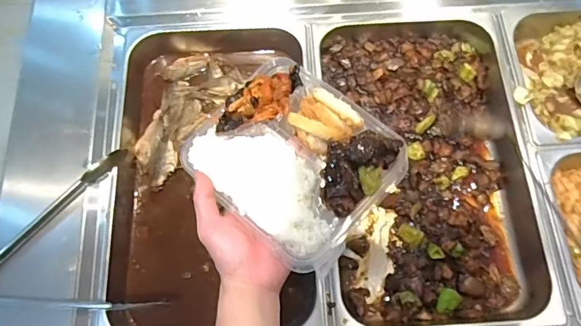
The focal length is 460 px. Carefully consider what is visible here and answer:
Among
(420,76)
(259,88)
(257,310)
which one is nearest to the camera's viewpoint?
(257,310)

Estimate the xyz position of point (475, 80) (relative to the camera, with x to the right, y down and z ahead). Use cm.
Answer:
(30.9, -13.8, 76.5)

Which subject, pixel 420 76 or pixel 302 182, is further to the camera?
pixel 420 76

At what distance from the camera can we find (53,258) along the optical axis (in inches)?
25.36

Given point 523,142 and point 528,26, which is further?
point 528,26

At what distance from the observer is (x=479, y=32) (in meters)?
0.77

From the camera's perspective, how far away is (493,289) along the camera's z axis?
0.67 metres

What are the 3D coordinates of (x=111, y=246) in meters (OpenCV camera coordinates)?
(-0.264, 0.123, 0.674)

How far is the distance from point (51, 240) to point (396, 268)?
19.92 inches

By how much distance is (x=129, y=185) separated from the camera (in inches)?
28.51

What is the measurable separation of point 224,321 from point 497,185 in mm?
492

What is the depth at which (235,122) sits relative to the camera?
0.50 meters

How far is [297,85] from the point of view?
516 millimetres

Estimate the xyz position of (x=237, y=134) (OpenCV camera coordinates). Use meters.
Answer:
(-0.059, -0.031, 0.504)

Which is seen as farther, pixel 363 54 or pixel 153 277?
pixel 363 54

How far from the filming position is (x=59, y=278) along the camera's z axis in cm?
63.6

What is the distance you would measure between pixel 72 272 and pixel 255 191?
13.16 inches

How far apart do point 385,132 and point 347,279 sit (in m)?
0.28

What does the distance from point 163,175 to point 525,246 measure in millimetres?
559

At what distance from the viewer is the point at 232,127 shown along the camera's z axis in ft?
1.64

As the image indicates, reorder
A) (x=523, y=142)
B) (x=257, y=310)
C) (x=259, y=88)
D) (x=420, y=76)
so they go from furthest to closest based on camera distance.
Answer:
(x=420, y=76)
(x=523, y=142)
(x=259, y=88)
(x=257, y=310)

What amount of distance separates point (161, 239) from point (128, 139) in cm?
17.2

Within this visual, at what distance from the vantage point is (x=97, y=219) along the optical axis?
2.213ft
